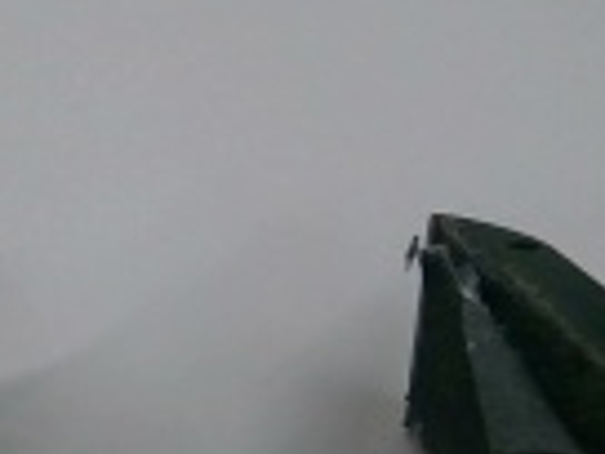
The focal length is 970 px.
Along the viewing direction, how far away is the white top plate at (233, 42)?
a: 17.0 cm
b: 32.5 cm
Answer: a: 17.0 cm
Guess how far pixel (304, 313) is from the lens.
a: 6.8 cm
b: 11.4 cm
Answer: b: 11.4 cm
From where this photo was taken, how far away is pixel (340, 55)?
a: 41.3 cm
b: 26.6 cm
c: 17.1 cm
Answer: c: 17.1 cm
